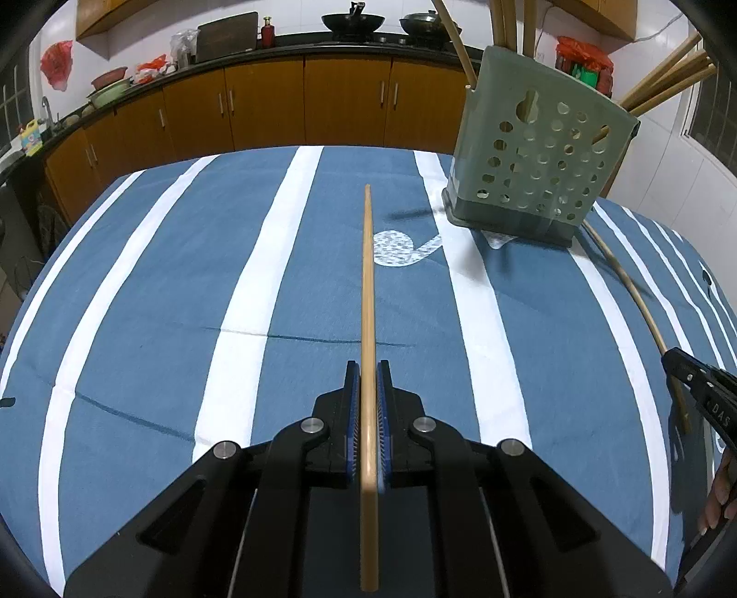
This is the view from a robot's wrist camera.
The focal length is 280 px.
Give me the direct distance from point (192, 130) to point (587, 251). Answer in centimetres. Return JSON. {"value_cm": 161.6}
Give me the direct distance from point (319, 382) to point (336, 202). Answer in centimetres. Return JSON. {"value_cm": 15.1}
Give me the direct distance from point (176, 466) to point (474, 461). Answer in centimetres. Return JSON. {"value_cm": 12.5}
